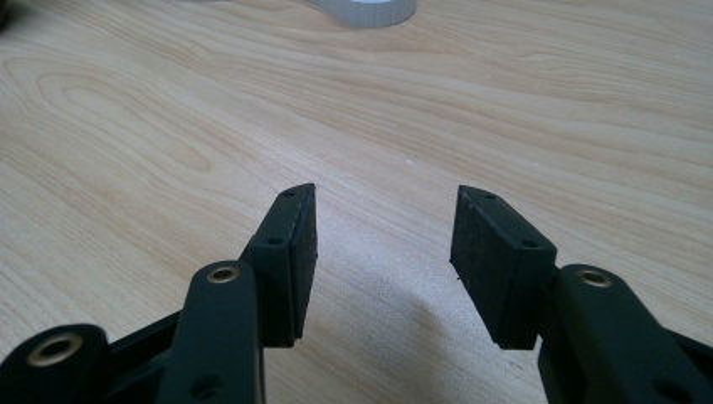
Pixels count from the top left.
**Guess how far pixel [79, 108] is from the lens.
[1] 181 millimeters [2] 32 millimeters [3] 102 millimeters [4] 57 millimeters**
1

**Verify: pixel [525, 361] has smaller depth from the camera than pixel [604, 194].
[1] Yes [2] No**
1

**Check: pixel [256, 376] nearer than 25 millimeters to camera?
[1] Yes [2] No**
2

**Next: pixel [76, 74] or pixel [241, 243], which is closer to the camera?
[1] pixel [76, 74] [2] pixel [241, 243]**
2

